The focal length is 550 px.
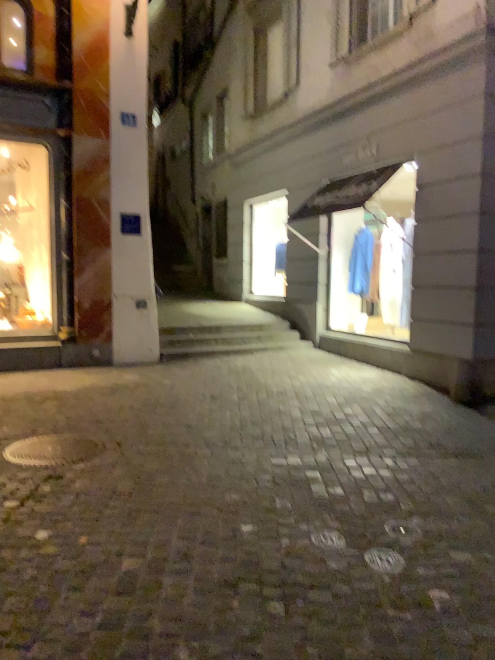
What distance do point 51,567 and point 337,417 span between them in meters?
2.96

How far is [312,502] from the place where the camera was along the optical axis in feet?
10.0

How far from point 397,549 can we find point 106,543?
1366 mm

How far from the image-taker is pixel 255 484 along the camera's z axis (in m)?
3.29

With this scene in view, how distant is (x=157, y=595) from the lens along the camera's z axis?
2.19 m

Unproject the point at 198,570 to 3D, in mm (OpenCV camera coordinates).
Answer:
(-208, 1072, 2379)

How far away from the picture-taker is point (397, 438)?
14.0 ft

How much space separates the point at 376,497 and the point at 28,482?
2059 millimetres

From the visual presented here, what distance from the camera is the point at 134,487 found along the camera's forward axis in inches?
127

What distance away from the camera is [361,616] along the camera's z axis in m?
2.09

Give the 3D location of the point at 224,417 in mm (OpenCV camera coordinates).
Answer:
(-192, 823, 4750)

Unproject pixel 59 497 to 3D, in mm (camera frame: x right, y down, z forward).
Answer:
(-1047, 978, 3066)

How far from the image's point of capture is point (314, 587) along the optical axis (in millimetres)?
2264

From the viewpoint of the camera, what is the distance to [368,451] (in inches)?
156

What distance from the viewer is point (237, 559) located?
2.47m

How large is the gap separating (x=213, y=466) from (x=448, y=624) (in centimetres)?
182
